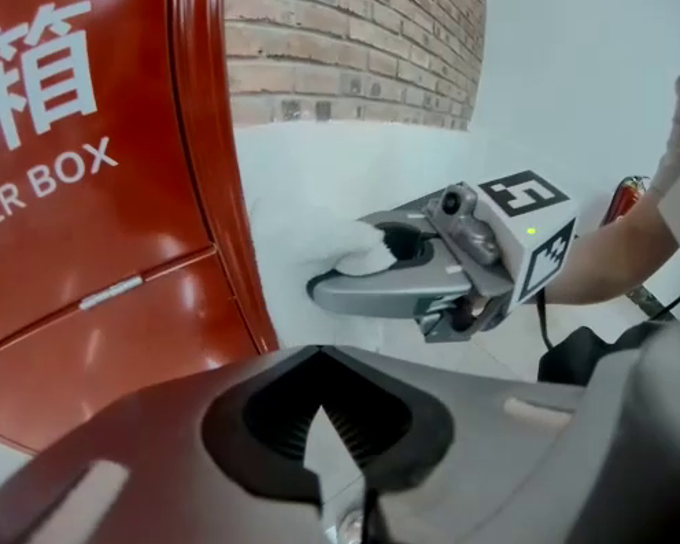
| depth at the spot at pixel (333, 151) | 16.2 in |
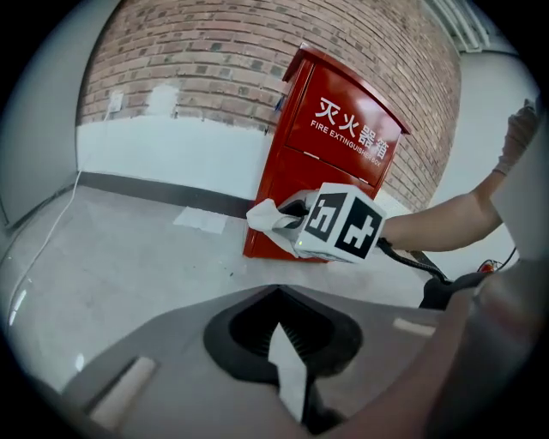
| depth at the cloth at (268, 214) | 10.1 in |
